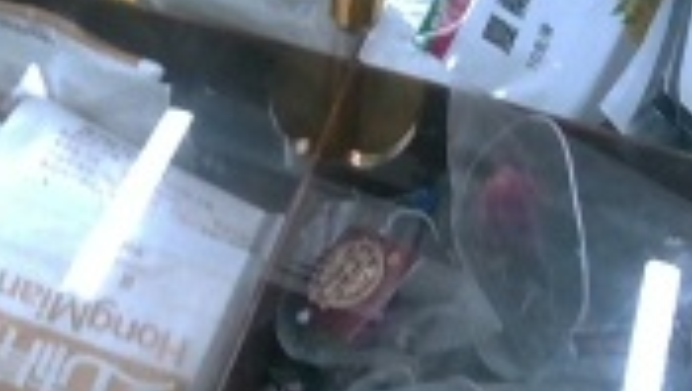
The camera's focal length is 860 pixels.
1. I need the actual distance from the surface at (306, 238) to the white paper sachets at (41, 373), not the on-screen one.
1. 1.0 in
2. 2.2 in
2
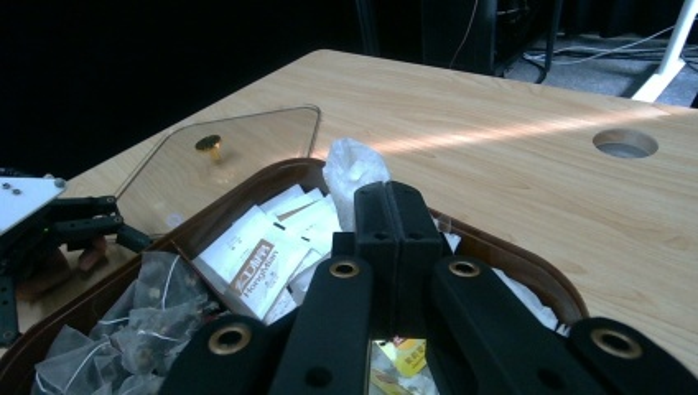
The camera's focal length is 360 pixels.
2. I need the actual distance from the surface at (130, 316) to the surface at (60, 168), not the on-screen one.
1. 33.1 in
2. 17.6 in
1
